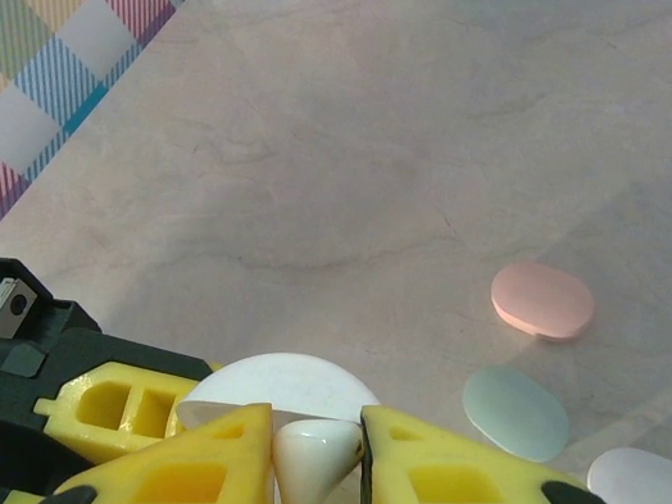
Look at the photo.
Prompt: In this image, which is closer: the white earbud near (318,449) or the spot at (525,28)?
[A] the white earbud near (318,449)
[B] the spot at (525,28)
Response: A

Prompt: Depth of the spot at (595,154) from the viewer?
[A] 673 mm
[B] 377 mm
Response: B

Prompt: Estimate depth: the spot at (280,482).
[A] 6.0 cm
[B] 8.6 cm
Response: B

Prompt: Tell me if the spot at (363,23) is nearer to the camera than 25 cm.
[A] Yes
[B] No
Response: B

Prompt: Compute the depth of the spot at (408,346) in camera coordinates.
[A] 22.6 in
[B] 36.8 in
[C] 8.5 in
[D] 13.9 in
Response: D

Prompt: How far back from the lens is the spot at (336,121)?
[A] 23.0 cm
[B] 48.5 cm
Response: B

